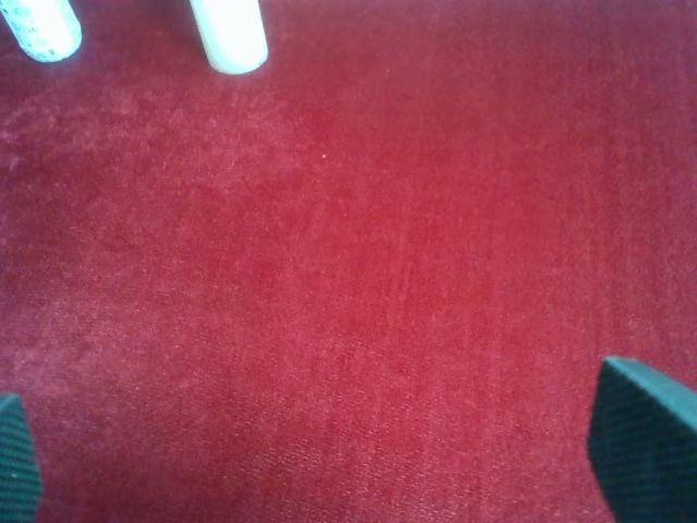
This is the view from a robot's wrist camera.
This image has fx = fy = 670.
The 3D distance between pixel (x=263, y=364) and pixel (x=358, y=415) comes to 65 mm.
Of pixel (x=649, y=88) and pixel (x=506, y=345), the camera is closer to pixel (x=506, y=345).
In camera coordinates, pixel (x=263, y=364) has a depth of 394 mm.
The photo places pixel (x=557, y=29) at a depth of 537 mm.
The direct distance between pixel (x=557, y=29) and pixel (x=40, y=76) works out to 415 mm.
Between pixel (x=521, y=53) and pixel (x=358, y=415), the nearer to the camera turns out to be pixel (x=358, y=415).
In this image, the depth of pixel (x=40, y=76) is roughly 542 mm.
